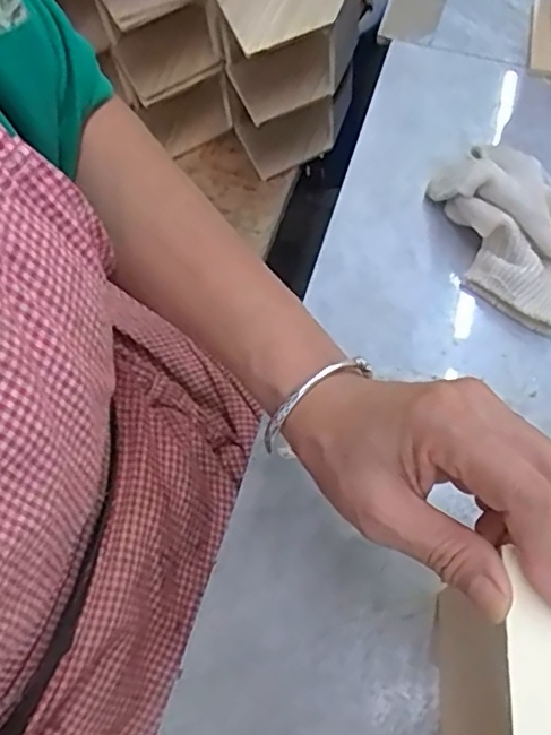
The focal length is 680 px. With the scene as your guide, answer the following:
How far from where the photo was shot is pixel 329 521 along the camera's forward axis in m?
0.356

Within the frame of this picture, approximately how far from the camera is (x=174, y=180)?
13.31 inches

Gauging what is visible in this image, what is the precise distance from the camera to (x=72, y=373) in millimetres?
269

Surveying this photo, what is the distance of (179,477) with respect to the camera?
1.256 feet

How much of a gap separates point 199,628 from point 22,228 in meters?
0.203

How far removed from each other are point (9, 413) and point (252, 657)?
17.4 centimetres

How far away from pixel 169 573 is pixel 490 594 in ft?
0.652

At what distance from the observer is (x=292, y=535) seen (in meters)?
0.354

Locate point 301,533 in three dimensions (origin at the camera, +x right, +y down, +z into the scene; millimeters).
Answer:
(16, 89, 353)

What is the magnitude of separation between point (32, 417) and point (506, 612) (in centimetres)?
17.6

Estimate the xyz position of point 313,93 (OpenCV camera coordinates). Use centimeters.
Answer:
(4.5, -27.7, 71.8)

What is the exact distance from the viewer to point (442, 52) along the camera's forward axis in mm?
518

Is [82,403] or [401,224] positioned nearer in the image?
[82,403]

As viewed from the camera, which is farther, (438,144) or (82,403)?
(438,144)

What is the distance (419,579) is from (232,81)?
0.596 m

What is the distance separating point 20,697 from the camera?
1.004 ft

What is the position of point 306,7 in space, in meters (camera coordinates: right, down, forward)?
(0.034, -0.328, 0.651)

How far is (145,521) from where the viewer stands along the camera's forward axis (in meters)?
0.358

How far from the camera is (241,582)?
13.63 inches

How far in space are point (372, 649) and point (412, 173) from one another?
1.017 feet
